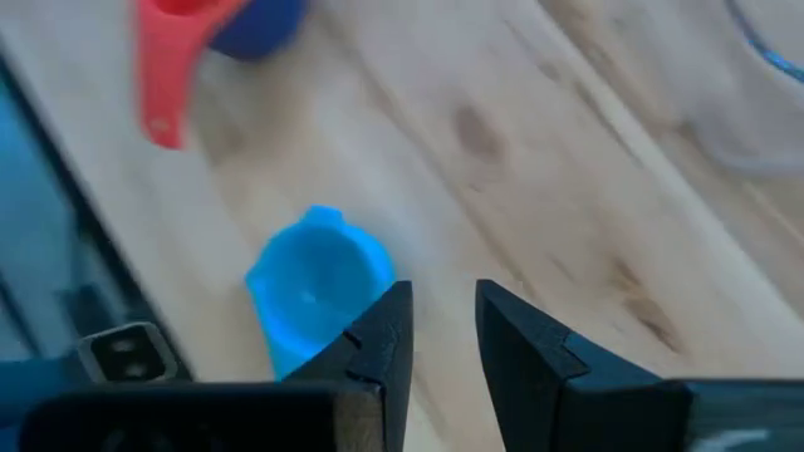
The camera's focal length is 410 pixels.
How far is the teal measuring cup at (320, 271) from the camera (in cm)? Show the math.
Physical size ≈ 7.6 cm
Endpoints: (261, 325), (365, 232)
Apparent size = √((365 - 261)² + (325 - 232)²) = 140 px
Distance from the camera = focal length × physical size / apparent size = 410 × 7.6 / 140 = 22.3 cm
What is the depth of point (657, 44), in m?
0.20
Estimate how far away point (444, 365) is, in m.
0.23
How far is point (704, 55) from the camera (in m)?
0.19
